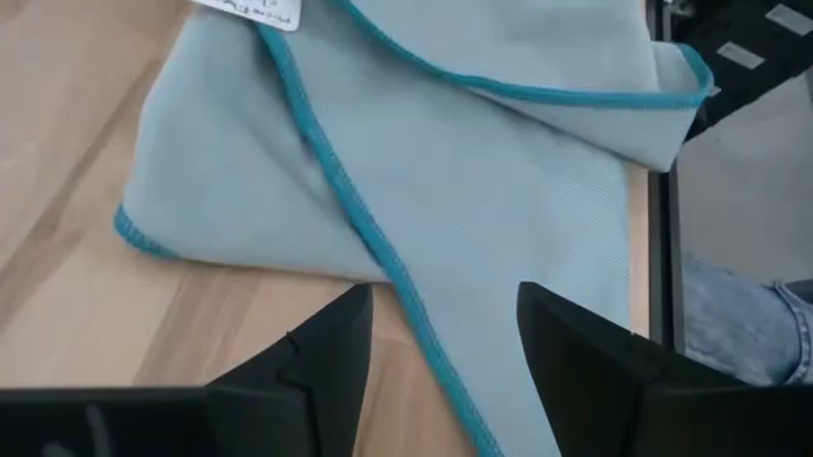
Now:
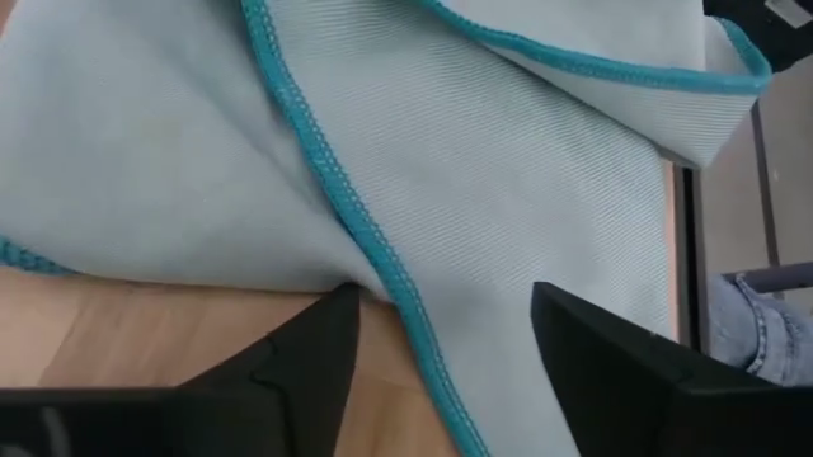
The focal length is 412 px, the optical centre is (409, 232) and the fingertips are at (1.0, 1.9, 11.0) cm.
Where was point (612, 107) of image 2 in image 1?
[573, 127]
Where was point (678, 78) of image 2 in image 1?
[629, 99]
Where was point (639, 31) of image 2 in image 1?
[595, 60]
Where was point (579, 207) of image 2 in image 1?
[548, 213]
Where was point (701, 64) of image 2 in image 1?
[654, 83]
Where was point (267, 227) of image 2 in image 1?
[299, 231]
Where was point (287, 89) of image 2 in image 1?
[314, 130]
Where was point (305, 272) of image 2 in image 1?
[327, 261]
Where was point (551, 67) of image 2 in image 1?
[518, 100]
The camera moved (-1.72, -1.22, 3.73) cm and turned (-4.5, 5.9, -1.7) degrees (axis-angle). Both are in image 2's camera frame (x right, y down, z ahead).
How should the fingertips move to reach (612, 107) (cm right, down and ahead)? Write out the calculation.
Match in image 1: (573, 127)
Lens distortion: small
With the camera's turn undone = (573, 127) rotated by (4.5, -5.9, 1.7) degrees = (532, 100)
Parallax in x = 532 - 612 = -80 px
Pixels from centre = 532 - 409 = 123 px
Depth = (focal length × move right - pixels from centre × move ahead) / parallax = (412 × (-1.72) - 123 × 3.73) / (-80) = (-708.64 - 458.79) / (-80) = -1167.43 / (-80) = 14.6 cm
Right of the camera = (x - centre x) × depth / focal length = (612 - 409) × 14.6 / 412 = 7.2 cm
Down from the camera = (y - centre y) × depth / focal length = (107 - 232) × 14.6 / 412 = -4.4 cm
Offset = (right, down, depth) - fingertips = (7.2, -4.4, 14.6) - (1.0, 1.9, 11.0) = (6.2, -6.3, 3.6) cm
Between the fingers? no
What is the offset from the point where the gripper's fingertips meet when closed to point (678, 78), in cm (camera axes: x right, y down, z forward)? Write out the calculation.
Match in image 1: (629, 99)
Lens distortion: small
With the camera's turn undone = (629, 99) rotated by (4.5, -5.9, 1.7) degrees = (586, 76)
Parallax in x = 586 - 678 = -92 px
Pixels from centre = 586 - 409 = 177 px
Depth = (focal length × move right - pixels from centre × move ahead) / parallax = (412 × (-1.72) - 177 × 3.73) / (-92) = (-708.64 - 660.21) / (-92) = -1368.85 / (-92) = 14.9 cm
Right of the camera ≈ 9.9 cm
Down from the camera ≈ -5.7 cm
Offset = (right, down, depth) - fingertips = (9.9, -5.7, 14.9) - (1.0, 1.9, 11.0) = (8.9, -7.6, 3.9) cm
Between the fingers? no
